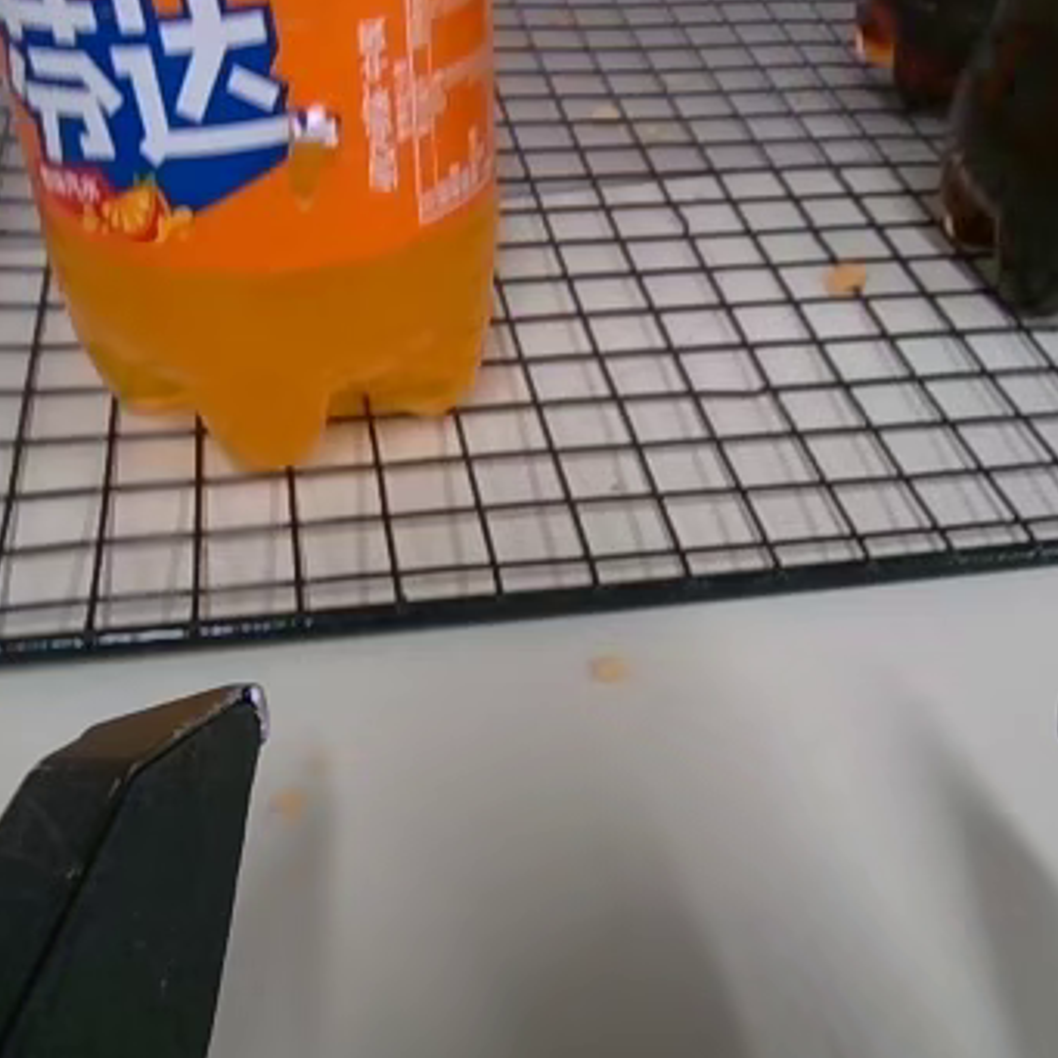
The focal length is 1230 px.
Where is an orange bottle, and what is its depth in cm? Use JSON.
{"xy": [252, 103], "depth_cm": 13.8}
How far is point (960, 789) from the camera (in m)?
0.15
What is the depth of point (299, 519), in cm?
17.5
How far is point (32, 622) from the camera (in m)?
0.16
